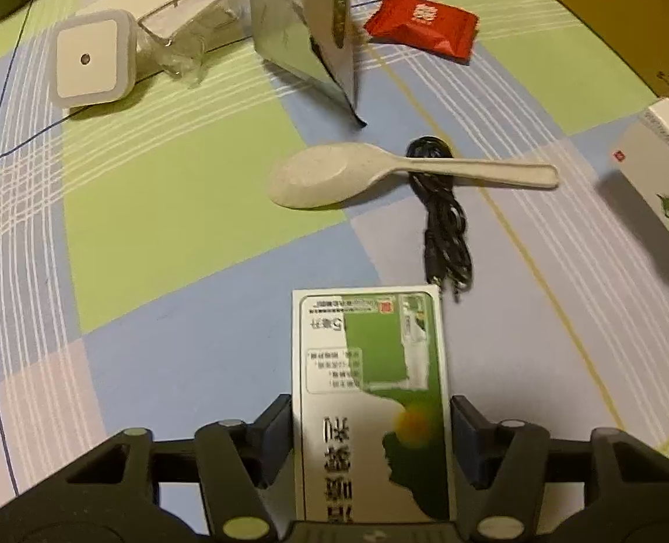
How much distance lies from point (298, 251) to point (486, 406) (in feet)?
0.364

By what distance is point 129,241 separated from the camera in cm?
21.4

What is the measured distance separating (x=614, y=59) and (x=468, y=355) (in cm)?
27.5

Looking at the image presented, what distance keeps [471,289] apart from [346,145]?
0.297 feet

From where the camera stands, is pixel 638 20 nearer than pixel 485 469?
No

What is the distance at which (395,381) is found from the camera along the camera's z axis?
0.143 meters

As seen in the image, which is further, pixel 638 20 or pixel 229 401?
pixel 638 20

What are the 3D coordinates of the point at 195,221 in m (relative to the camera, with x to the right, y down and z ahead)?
(-0.072, -0.026, 0.216)

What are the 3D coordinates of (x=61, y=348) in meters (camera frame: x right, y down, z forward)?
(-0.143, 0.037, 0.192)

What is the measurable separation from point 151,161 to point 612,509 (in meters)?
0.259

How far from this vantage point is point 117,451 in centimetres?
8.4

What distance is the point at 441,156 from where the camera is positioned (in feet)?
0.712

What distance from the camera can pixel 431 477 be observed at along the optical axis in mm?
129

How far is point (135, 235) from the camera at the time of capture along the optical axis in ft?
0.707

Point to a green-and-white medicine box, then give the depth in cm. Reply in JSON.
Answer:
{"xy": [374, 387], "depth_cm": 14.3}

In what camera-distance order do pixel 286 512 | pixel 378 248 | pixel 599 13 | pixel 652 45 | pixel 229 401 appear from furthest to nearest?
pixel 599 13, pixel 652 45, pixel 378 248, pixel 229 401, pixel 286 512

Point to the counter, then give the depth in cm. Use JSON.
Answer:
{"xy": [160, 207], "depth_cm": 22.1}

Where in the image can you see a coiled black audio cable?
(443, 218)

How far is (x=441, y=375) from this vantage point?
0.143 meters

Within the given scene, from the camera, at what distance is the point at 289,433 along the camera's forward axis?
13.7 centimetres
